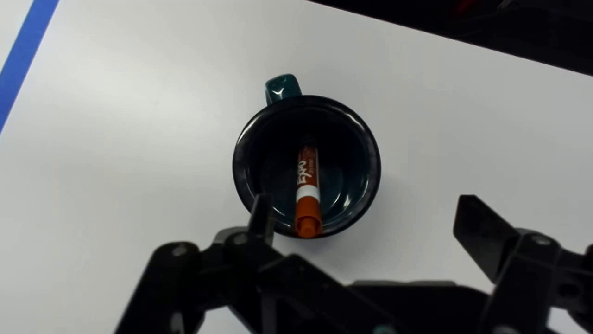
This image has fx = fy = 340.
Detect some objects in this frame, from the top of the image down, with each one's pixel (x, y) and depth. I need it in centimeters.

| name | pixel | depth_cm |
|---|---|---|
| dark green mug | [265, 159] | 29.6 |
| orange Expo marker | [307, 221] | 21.3 |

